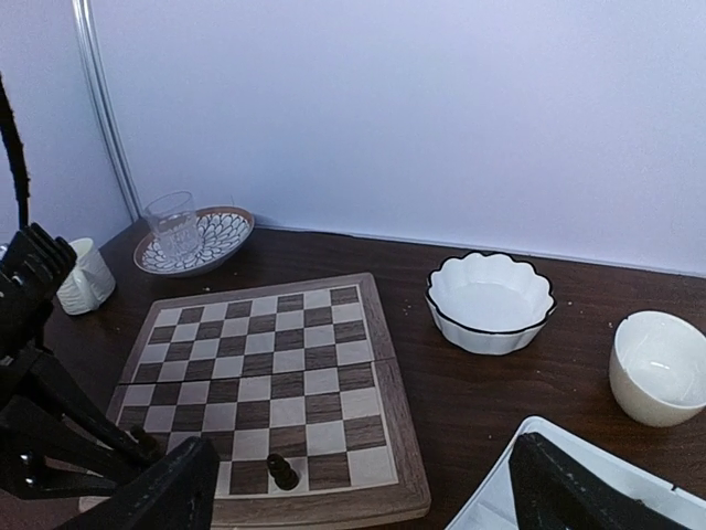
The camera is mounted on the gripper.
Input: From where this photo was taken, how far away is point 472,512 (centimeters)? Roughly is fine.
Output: 20
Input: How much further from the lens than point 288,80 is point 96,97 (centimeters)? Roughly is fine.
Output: 11
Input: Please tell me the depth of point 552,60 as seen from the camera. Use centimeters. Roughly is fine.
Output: 38
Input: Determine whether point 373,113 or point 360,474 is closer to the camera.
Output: point 360,474
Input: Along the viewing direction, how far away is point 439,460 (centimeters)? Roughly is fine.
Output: 27
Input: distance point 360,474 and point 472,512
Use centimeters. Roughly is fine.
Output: 9
